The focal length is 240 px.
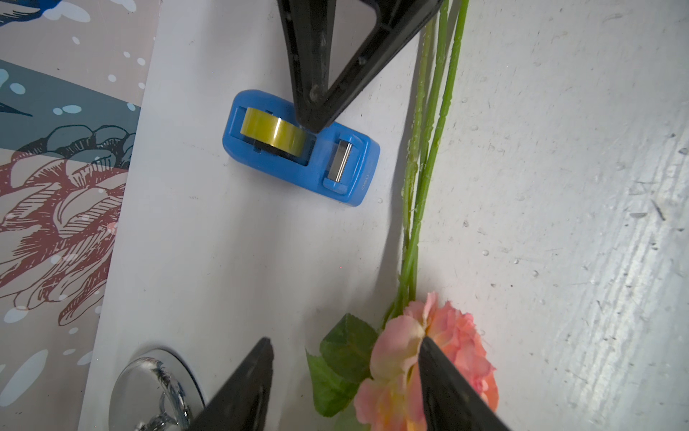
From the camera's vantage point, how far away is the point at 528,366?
153 mm

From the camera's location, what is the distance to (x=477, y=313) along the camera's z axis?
0.165m

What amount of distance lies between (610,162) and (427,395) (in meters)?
0.164

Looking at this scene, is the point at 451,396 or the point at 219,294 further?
the point at 219,294

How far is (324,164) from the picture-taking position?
18.0 centimetres

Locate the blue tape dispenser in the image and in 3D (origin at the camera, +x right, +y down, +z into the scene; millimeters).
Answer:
(317,179), at (-20, -22, 182)

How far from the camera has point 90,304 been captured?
363mm

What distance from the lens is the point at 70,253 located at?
330 mm

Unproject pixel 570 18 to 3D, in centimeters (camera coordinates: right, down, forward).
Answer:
(14.3, -11.3, 15.1)

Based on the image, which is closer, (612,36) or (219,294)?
(612,36)

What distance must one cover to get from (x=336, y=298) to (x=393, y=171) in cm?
10.9

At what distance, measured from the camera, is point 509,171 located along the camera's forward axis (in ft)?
0.527

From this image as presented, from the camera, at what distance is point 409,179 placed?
0.562 feet

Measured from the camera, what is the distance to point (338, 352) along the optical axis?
0.472 ft

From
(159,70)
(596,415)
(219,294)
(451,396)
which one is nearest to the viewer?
(451,396)

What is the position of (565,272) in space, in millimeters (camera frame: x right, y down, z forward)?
(136, 35, 148)

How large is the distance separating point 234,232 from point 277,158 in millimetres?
110

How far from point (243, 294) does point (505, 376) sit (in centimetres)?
22.4
